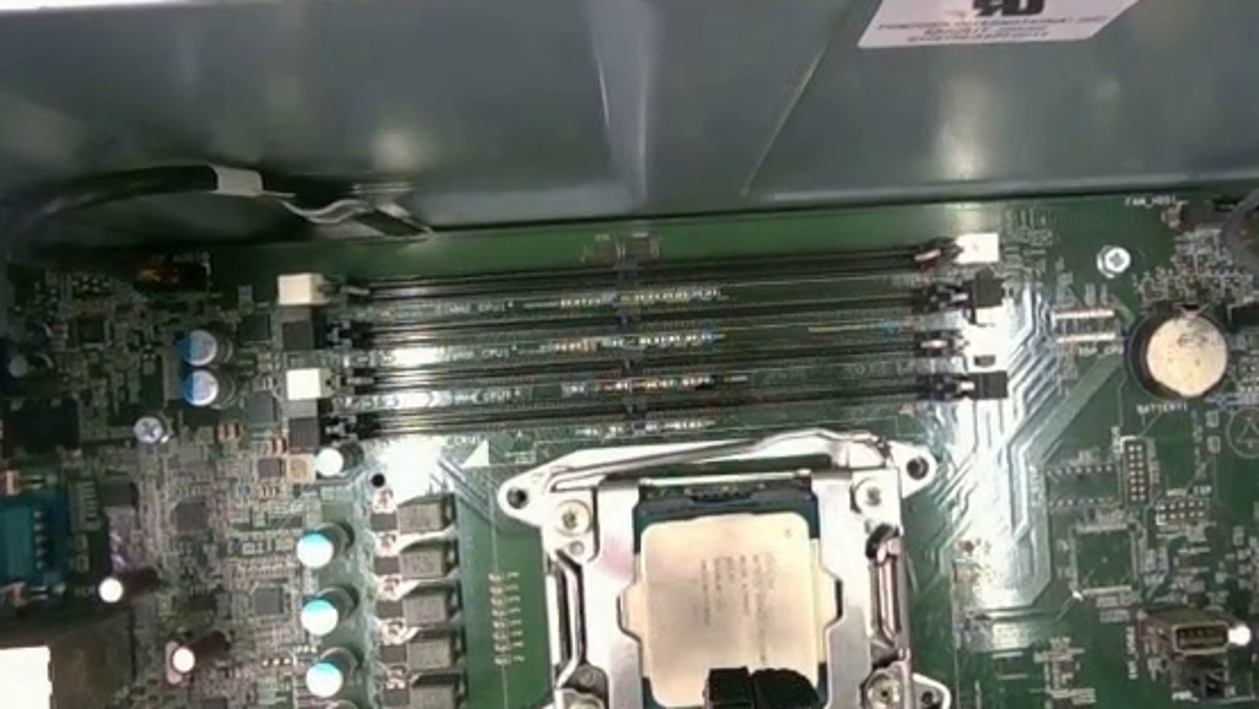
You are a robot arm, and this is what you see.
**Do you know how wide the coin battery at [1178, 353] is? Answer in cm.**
roughly 2.4 cm

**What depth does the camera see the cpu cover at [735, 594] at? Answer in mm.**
roughly 204 mm

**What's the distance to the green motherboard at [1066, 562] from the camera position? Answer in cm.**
roughly 21.7 cm

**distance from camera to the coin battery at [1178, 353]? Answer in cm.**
roughly 21.3 cm

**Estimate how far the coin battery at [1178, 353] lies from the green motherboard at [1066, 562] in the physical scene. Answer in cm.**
roughly 5.7 cm

